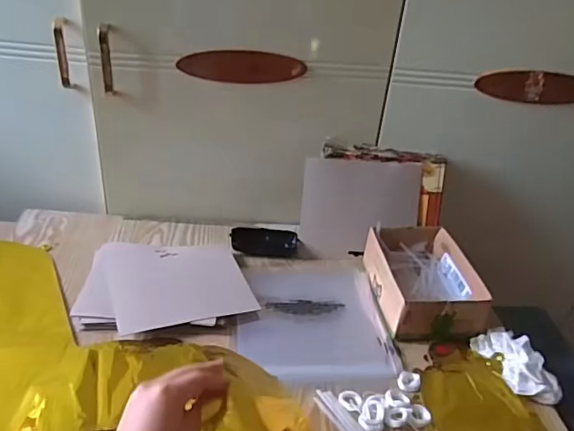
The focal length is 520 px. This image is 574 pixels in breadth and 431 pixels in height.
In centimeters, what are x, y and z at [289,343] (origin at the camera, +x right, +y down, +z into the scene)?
(0.2, 17.4, 69.2)

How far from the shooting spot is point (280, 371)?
0.652 meters

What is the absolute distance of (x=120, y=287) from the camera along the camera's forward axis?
726mm

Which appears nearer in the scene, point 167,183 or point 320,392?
point 320,392

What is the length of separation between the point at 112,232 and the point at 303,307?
36.0 centimetres

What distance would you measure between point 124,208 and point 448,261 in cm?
55.1

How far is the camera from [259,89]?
2.833 feet

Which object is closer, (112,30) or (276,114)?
(112,30)

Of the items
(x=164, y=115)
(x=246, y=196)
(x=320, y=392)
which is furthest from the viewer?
(x=246, y=196)

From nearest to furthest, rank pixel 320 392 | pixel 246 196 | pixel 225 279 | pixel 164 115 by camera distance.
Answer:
pixel 320 392 → pixel 225 279 → pixel 164 115 → pixel 246 196

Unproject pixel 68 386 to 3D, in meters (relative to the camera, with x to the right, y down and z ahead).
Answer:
(-0.258, 0.202, 0.588)

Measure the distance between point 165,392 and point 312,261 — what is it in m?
0.477

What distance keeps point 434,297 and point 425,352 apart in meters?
0.089

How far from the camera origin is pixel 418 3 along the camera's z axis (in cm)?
80.0

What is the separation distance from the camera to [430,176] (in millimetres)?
875

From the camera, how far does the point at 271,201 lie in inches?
37.40

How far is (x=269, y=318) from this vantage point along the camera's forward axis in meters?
0.724

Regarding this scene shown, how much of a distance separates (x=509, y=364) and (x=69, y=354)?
0.559 m

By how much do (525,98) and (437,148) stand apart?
153 millimetres

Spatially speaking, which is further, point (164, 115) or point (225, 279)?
point (164, 115)

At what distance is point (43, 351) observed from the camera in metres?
0.630

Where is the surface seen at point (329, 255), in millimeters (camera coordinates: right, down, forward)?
(72, 70, 883)

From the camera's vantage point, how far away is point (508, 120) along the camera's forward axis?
90.4cm
